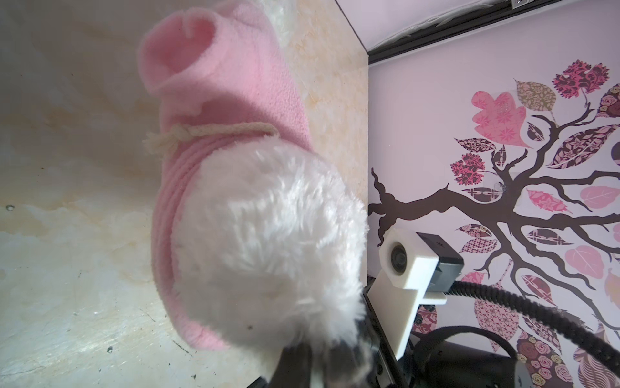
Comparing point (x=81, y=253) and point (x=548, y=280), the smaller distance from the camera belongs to point (x=81, y=253).
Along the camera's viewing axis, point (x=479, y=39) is 62 cm out.
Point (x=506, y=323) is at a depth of 55 cm.
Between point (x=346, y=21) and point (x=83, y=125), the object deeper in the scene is point (x=346, y=21).
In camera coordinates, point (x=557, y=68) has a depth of 53 cm.
